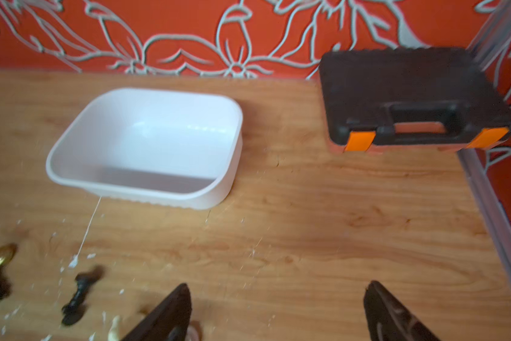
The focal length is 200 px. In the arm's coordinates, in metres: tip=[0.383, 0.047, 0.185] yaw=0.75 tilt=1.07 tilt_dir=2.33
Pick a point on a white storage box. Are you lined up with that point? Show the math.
White storage box: pixel (149, 145)
Going straight down, the gripper lands at: (282, 313)
Gap right in the picture ≈ -0.230 m
Gap up in the picture ≈ 0.228 m
Picture right, in the arm's axes = (cos(yaw), sin(yaw)) = (cos(0.75), sin(0.75)) = (0.732, 0.682)
Picture up, in the arm's axes = (-sin(yaw), cos(yaw)) = (-0.682, 0.732)
Move = gap right × picture right + gap up × picture up = -0.230 × (0.732, 0.682) + 0.228 × (-0.682, 0.732) = (-0.324, 0.010) m
Target = tip + move = (0.383, 0.047) + (-0.324, 0.010) = (0.059, 0.057) m
Distance to move = √((-0.324)² + 0.010²) = 0.324 m
Lined up (within 0.02 m)? 0.324 ≥ 0.02, so no
